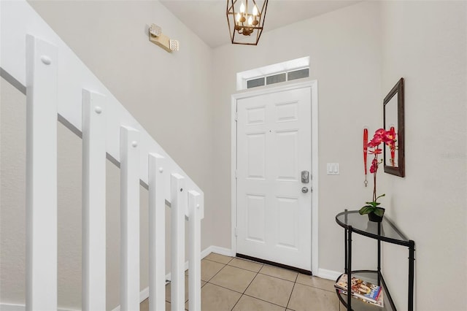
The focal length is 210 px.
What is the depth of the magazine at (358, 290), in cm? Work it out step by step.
Endpoints: (335, 281), (383, 298)
Physical span ≈ 38.4 cm
Span in the image = √((383 − 335)² + (298 − 281)²) = 51 px
Depth = focal length × physical span / span in the image = 210 × 38.4 / 51 = 158.1 cm
